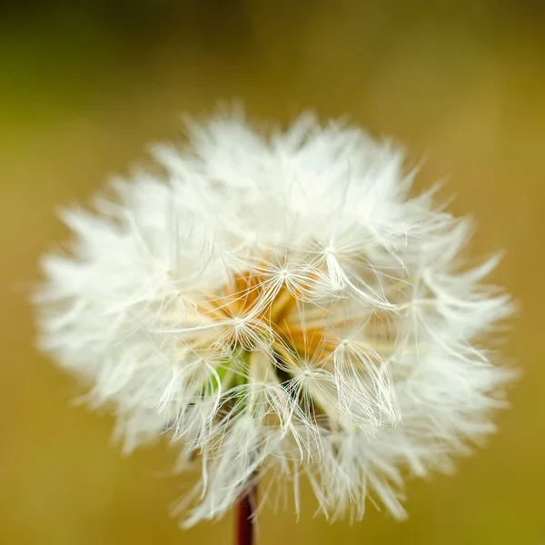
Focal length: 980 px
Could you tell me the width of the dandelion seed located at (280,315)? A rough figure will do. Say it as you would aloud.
Four centimetres

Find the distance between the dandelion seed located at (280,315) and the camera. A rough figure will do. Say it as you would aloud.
Eight centimetres

